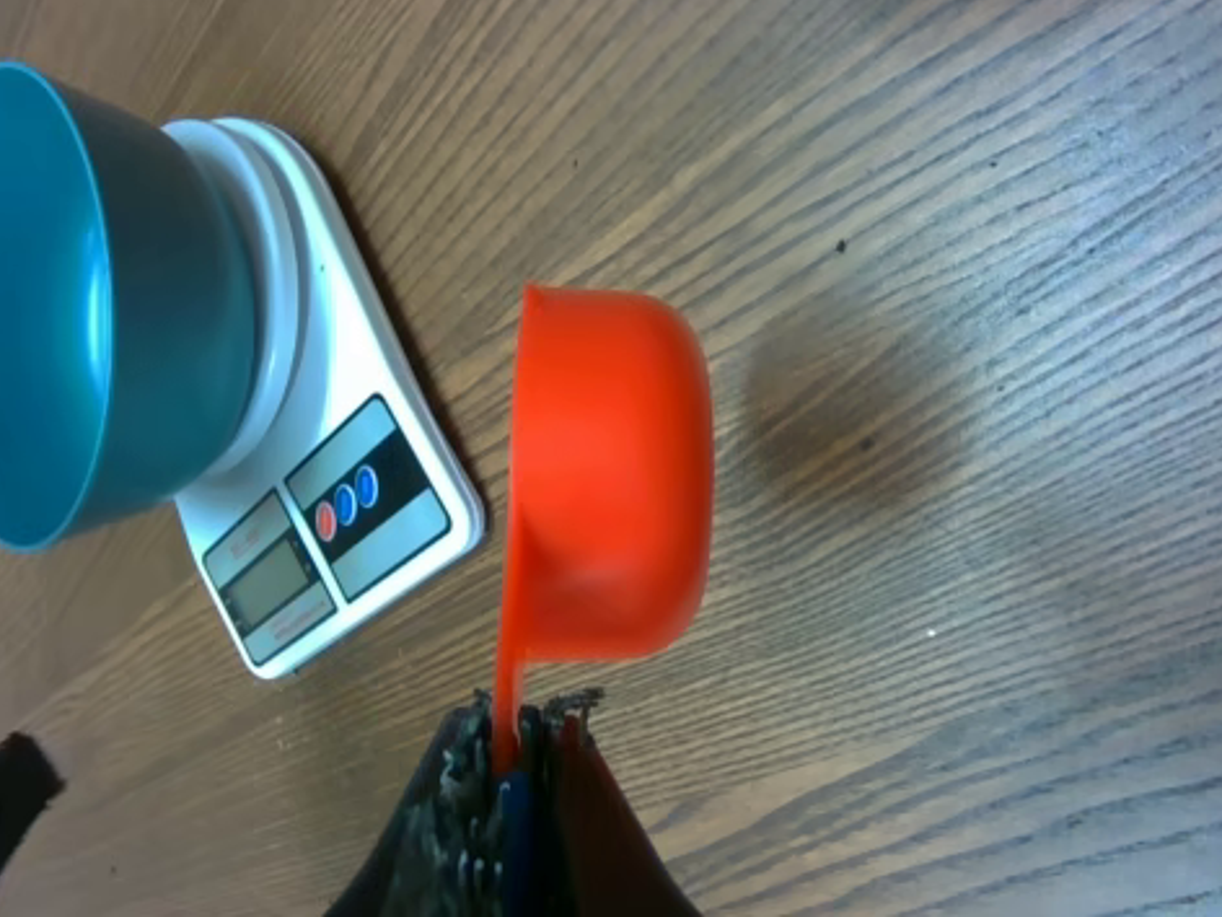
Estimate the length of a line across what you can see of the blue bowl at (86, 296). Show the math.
Physical size ≈ 13.4 cm
Opposite edges: (86, 97), (86, 527)
Apparent size = 527 − 97 = 430 px
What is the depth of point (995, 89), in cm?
19.2
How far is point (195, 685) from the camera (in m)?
0.421
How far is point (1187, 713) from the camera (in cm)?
17.7
